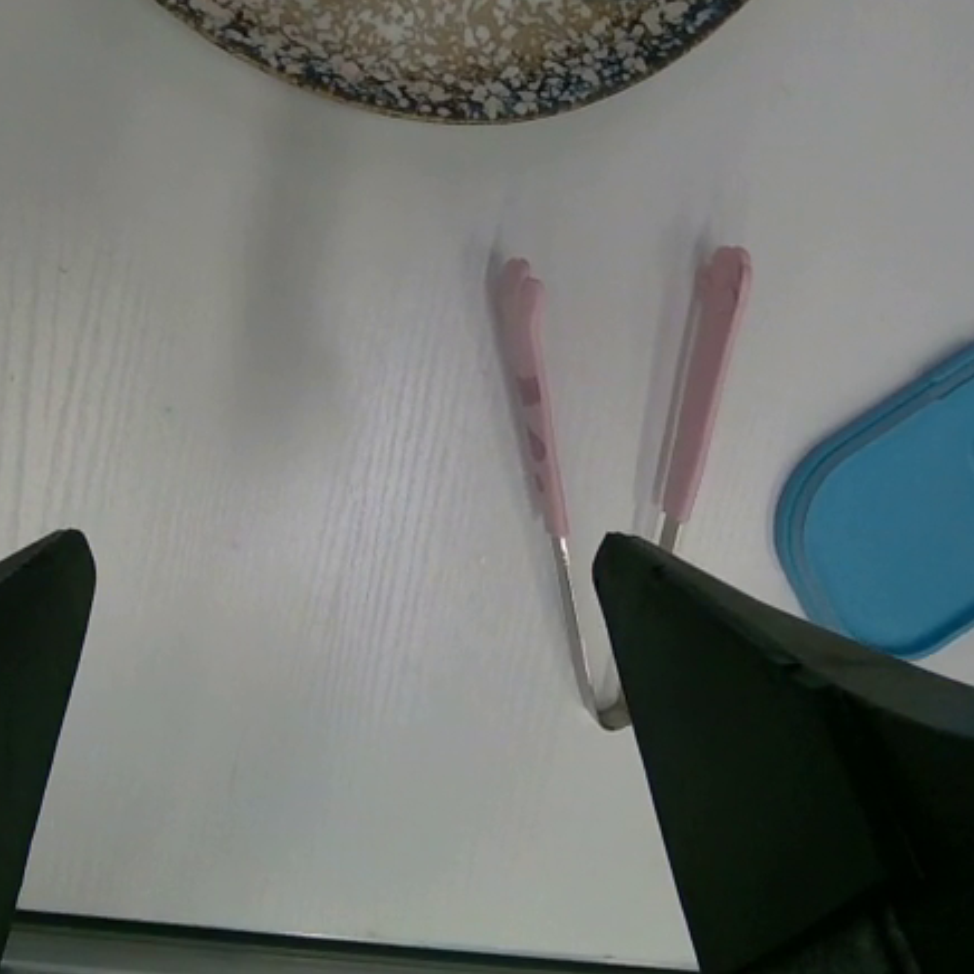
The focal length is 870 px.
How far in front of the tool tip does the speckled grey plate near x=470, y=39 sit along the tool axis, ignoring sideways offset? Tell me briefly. 20.2 centimetres along the approach axis.
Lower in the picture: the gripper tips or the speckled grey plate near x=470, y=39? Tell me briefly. In the picture, the gripper tips appear lower than the speckled grey plate near x=470, y=39.
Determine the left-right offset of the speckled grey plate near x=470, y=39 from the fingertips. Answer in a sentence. That's 3.6 centimetres right.
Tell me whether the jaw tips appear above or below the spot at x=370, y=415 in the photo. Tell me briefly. The jaw tips appear below the spot at x=370, y=415 in the photo.
